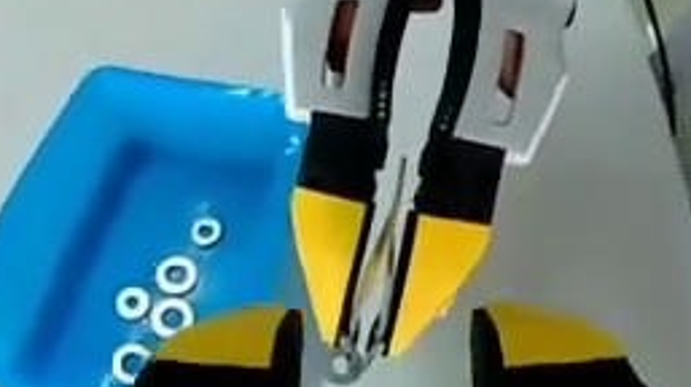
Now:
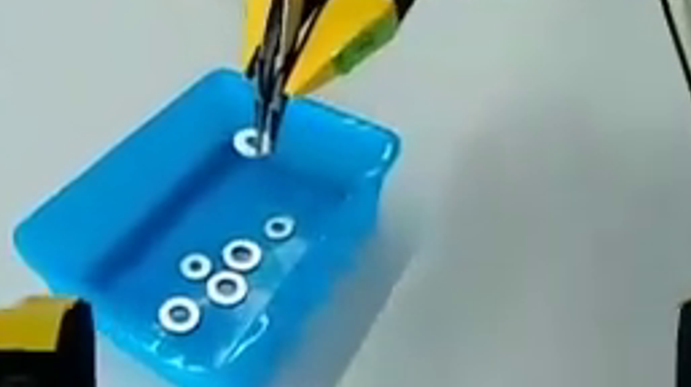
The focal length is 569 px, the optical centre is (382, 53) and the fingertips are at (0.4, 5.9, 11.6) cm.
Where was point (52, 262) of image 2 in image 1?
out of view
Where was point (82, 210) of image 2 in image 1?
out of view
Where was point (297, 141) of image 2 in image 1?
[198, 126]
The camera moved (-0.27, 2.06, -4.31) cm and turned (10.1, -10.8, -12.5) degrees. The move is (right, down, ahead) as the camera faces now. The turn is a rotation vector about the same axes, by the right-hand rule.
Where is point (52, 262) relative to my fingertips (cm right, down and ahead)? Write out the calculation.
In image 1: out of view, so can't triangulate
Estimated depth ≈ 22.1 cm
Right of the camera ≈ -15.4 cm
Down from the camera ≈ 9.8 cm
Offset = (right, down, depth) - fingertips = (-15.4, 9.8, 22.1) - (0.4, 5.9, 11.6) = (-15.8, 3.9, 10.5) cm
Between the fingers? no
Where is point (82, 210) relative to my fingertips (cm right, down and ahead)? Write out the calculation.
In image 1: out of view, so can't triangulate
Estimated depth ≈ 24.0 cm
Right of the camera ≈ -14.5 cm
Down from the camera ≈ 7.6 cm
Offset = (right, down, depth) - fingertips = (-14.5, 7.6, 24.0) - (0.4, 5.9, 11.6) = (-14.9, 1.7, 12.4) cm
Between the fingers? no
